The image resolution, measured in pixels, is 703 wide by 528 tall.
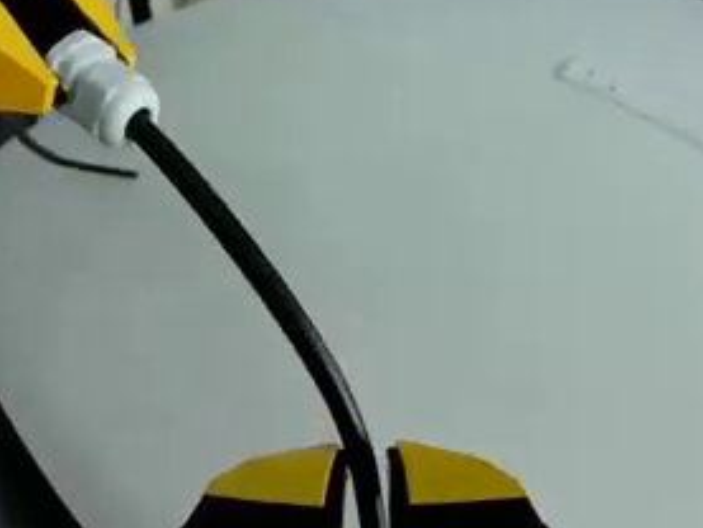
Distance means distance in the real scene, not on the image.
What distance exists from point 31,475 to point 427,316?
26.0 centimetres

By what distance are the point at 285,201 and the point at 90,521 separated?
0.827 feet

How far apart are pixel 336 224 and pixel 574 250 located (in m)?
0.17

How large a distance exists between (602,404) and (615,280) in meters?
0.10

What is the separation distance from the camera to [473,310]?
32.3cm

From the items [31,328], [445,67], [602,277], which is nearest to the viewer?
[31,328]

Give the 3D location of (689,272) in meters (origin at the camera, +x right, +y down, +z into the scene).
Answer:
(0.249, 0.015, 0.342)

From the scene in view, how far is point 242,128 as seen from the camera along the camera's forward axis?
0.44 meters

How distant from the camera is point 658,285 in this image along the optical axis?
33.6 cm

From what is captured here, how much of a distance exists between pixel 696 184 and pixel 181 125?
46.8cm

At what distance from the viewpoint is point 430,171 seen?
0.41 metres

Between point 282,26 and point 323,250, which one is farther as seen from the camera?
point 282,26

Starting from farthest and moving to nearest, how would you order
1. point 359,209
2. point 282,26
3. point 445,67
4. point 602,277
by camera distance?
point 282,26 > point 445,67 > point 359,209 > point 602,277

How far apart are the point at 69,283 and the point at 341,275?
0.18 metres

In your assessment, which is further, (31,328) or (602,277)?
(602,277)

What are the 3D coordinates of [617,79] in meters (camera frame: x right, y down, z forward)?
(0.307, -0.201, 0.533)

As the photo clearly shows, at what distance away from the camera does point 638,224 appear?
0.38m

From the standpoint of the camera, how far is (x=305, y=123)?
451mm

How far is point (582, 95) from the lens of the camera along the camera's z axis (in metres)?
0.50

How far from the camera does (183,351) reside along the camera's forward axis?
0.30 metres

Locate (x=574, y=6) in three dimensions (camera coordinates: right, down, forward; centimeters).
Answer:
(33.6, -37.2, 68.1)

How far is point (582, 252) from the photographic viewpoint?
35.7cm

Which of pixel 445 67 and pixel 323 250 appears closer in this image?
pixel 323 250
